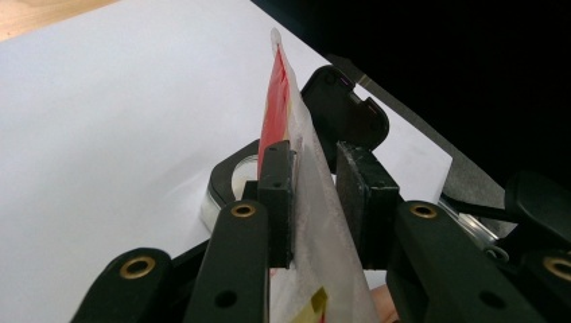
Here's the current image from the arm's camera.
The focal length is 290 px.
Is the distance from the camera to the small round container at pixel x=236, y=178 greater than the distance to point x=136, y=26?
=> no
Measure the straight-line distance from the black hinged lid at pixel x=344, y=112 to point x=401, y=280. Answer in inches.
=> around 6.4 inches
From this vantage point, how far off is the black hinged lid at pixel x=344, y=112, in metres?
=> around 0.221 metres
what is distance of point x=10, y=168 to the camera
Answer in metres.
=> around 0.250 metres
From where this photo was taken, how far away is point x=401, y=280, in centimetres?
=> around 7.4 centimetres
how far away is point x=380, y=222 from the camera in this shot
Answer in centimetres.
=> around 8.0 centimetres
